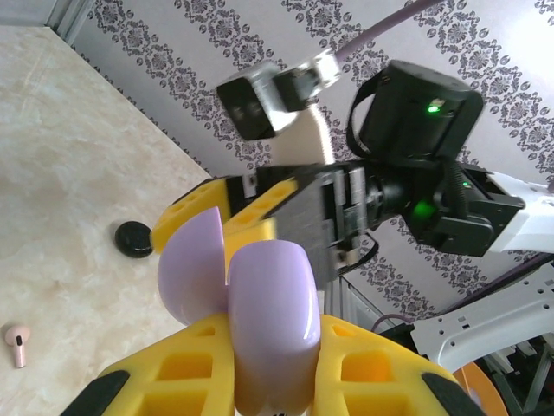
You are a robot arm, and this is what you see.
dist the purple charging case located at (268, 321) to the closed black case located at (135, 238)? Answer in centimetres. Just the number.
37.0

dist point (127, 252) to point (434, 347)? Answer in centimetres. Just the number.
39.0

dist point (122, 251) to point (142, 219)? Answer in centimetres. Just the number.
7.0

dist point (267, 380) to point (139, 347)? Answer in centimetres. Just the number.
31.8

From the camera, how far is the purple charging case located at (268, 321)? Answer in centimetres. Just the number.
6.9

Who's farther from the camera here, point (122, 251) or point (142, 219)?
point (142, 219)

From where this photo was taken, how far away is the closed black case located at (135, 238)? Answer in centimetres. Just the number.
40.2

